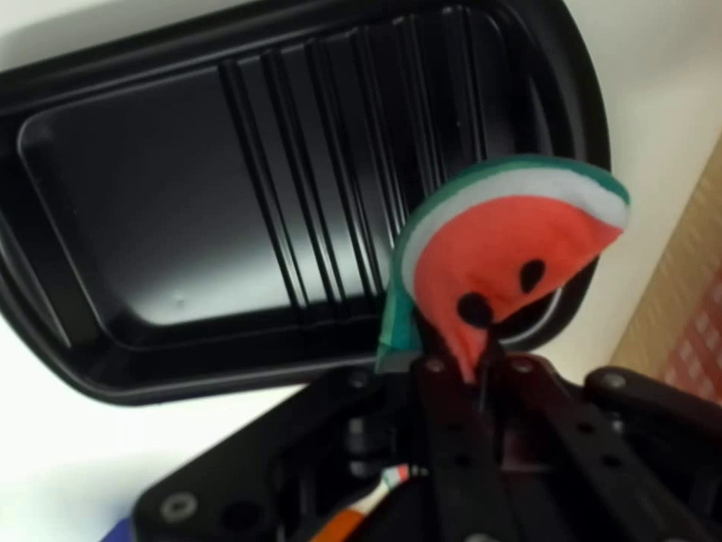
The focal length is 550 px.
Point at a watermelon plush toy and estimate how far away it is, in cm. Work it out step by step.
Location: (513, 234)
Endpoints: (425, 202), (526, 305)
Apparent size = sqrt((526 - 425)^2 + (305 - 202)^2) = 144 px
Real size ≈ 3.8 cm
Distance = focal length * real size / apparent size = 550 * 3.8 / 144 = 14.5 cm
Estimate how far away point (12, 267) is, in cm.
23.7
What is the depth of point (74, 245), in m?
0.256
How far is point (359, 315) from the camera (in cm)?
25.7
